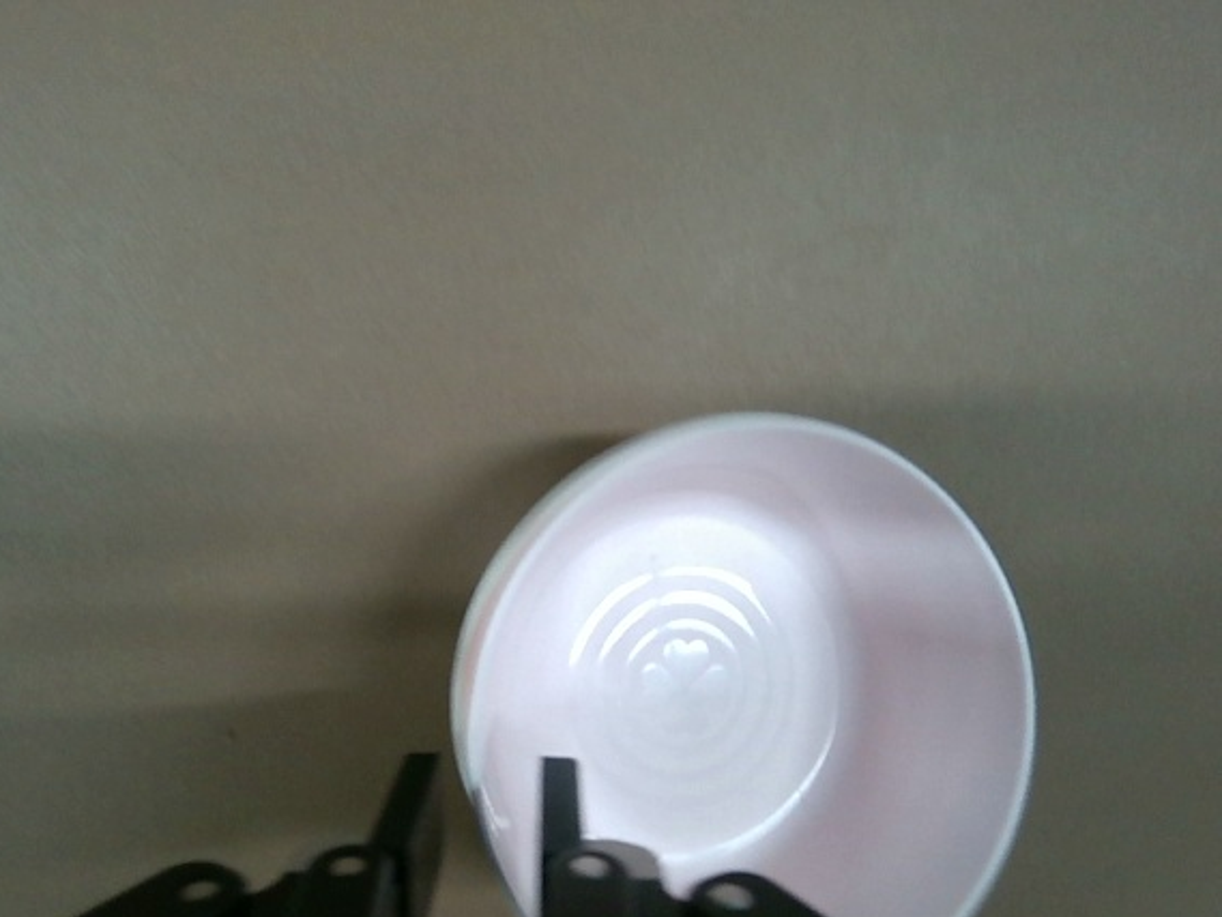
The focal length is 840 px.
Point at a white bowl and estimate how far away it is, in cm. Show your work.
Location: (746, 617)
Edges: (460, 645), (1031, 716)
Span in pixels = sqrt((1031 - 460)^2 + (716 - 645)^2) = 575 px
Real span: about 12.2 cm
Distance from the camera = focal length * real span / span in pixels = 840 * 12.2 / 575 = 17.8 cm
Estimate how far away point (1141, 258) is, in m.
0.21
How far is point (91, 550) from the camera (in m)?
0.20
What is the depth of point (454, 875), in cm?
22.0
